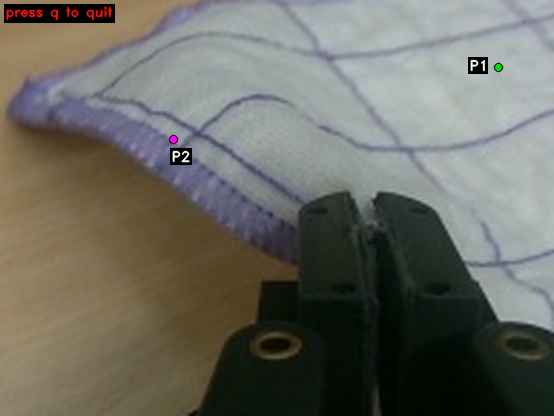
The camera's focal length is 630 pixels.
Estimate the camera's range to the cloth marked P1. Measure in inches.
The distance from the camera to the cloth marked P1 comes out to 9.1 inches.
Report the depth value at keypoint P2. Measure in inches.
The camera sees keypoint P2 at a depth of 6.5 inches.
